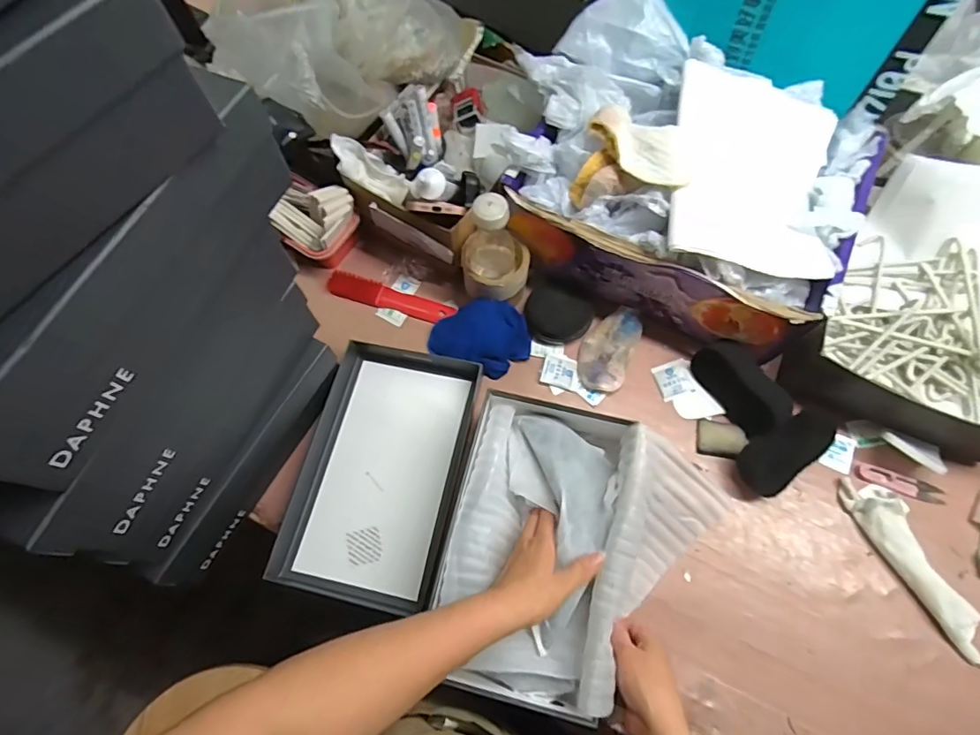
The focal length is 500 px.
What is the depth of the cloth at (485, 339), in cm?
68.7
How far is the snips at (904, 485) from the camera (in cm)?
61.5
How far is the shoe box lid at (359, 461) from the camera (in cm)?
62.5
